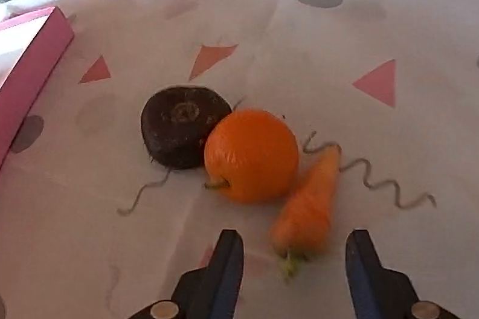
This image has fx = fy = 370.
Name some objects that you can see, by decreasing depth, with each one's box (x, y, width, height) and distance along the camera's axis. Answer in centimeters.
- cut eggplant piece: [141, 86, 90, 84], 16.2 cm
- orange fruit: [204, 109, 95, 95], 13.9 cm
- orange carrot: [271, 145, 70, 135], 13.2 cm

